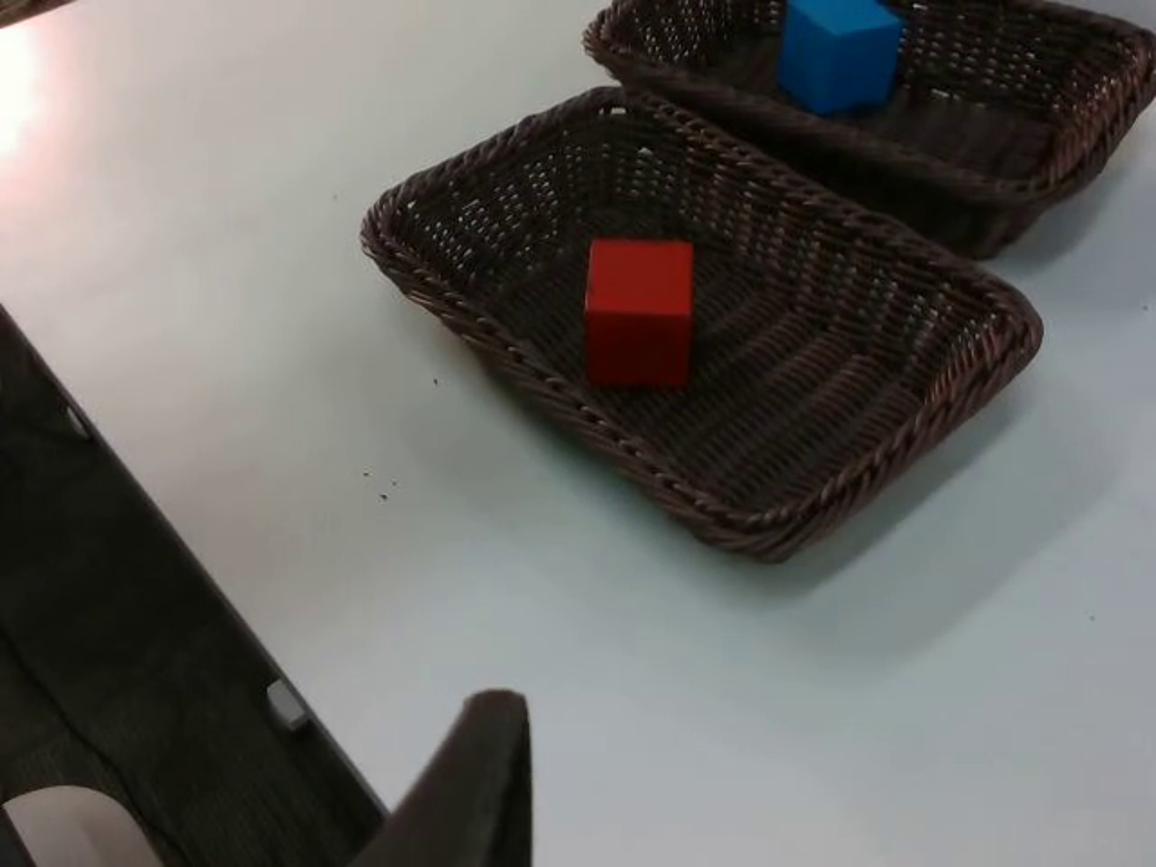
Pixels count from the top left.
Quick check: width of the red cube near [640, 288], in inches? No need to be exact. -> The red cube near [640, 288]: about 2 in.
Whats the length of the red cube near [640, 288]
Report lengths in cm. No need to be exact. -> My estimate is 7 cm.
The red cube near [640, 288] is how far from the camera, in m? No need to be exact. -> Roughly 0.50 m.
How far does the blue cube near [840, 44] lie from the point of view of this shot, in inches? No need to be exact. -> Estimated at 25 in.
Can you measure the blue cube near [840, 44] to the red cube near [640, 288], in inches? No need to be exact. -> Straight line: 9 in.
